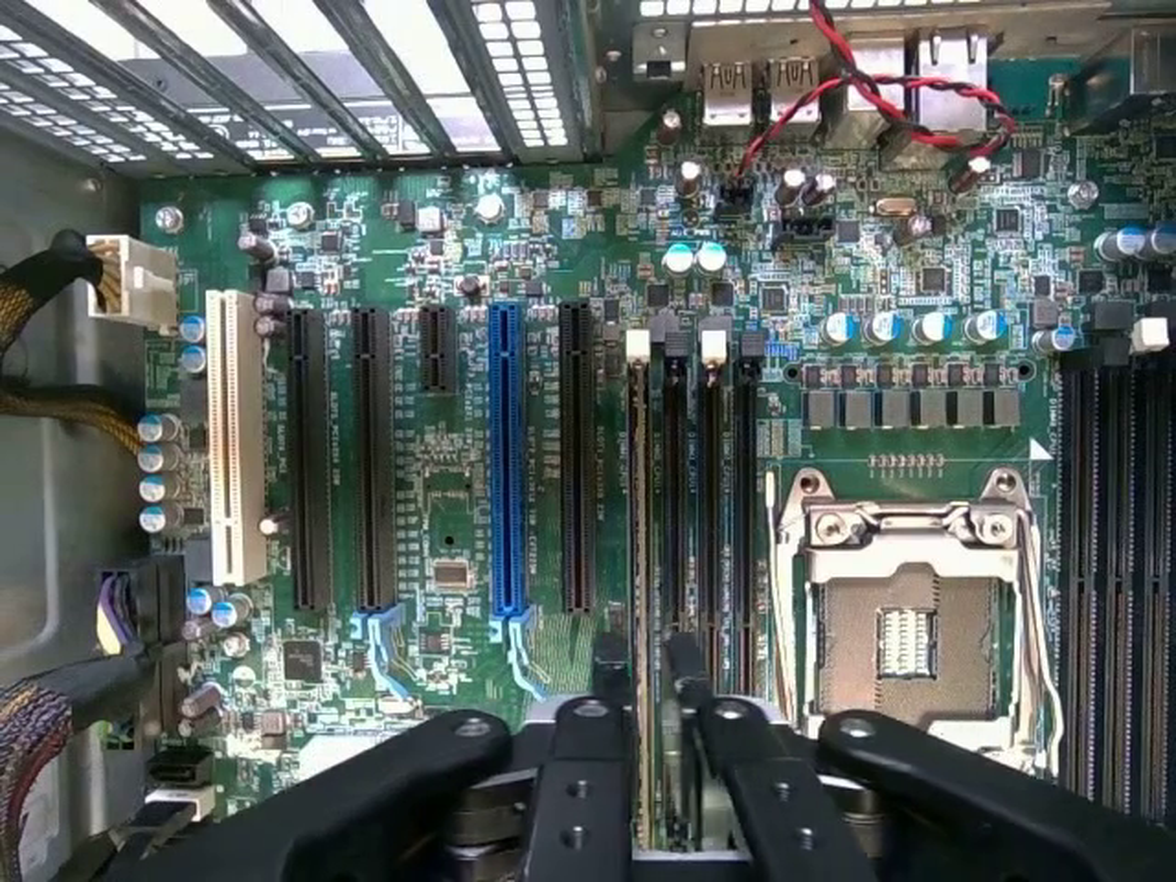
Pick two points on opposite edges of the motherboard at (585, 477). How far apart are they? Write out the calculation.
True size ≈ 28.4 cm
Endpoints: (144, 523), (1115, 424)
Apparent size = √((1115 − 144)² + (523 − 424)²) = 976 px
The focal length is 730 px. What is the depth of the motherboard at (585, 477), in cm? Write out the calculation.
Depth = focal length × true size / apparent size = 730 × 28.4 / 976 = 21.2 cm
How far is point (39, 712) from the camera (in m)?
0.151
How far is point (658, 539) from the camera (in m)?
0.212
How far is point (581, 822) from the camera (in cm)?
7.7
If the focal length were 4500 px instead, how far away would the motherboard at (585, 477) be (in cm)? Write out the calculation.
Depth = focal length × true size / apparent size = 4500 × 28.4 / 976 = 130.9 cm
